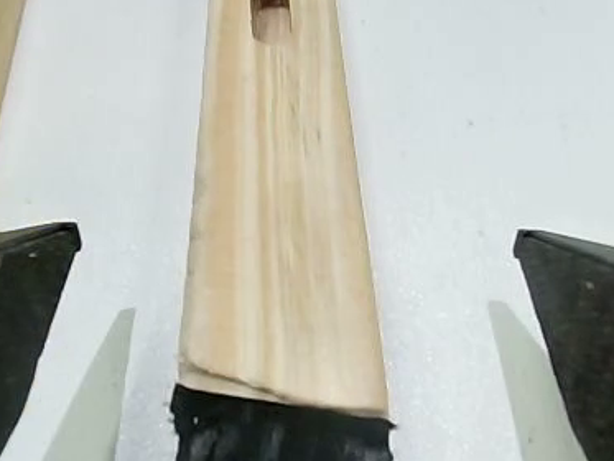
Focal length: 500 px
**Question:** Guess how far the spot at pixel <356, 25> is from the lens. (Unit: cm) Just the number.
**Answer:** 15.8

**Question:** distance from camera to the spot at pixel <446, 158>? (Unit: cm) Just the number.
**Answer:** 13.3

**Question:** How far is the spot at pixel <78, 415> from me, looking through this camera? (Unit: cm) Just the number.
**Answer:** 10.4

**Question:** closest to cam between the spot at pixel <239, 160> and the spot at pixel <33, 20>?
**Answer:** spot at pixel <239, 160>

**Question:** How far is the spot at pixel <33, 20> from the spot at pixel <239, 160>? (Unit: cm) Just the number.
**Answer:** 11.4

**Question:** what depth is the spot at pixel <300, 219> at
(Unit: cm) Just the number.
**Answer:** 10.4

